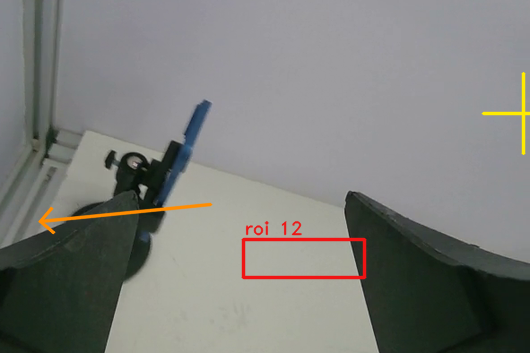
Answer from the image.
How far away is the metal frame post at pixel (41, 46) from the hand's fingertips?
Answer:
about 41.8 centimeters
